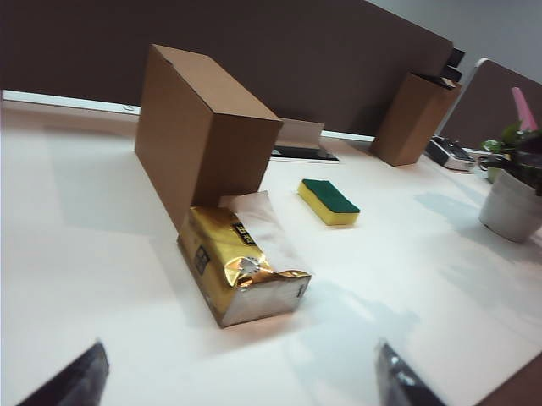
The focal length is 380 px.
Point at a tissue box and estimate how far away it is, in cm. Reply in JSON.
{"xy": [242, 271], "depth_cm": 38.0}
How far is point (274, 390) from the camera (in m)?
0.349
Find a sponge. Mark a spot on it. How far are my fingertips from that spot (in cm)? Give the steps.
Where the fingertips would meet: at (240, 358), depth: about 9.5 cm
Sponge: at (329, 201), depth: about 66.8 cm
Ahead = object depth - fingertip depth = 66.8 - 9.5 = 57.3 cm
Right of the fingertips: about 9.8 cm
Down from the fingertips: about -4.2 cm
Straight-line distance = sqrt(ahead^2 + right^2 + down^2) = sqrt(57.3^2 + 9.8^2 + (-4.2)^2) = 58.3 cm
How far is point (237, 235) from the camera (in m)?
0.419
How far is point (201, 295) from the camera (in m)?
0.414
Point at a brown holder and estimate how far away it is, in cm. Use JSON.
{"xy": [416, 118], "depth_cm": 103.0}
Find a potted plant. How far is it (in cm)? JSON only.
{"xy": [513, 204], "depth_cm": 86.9}
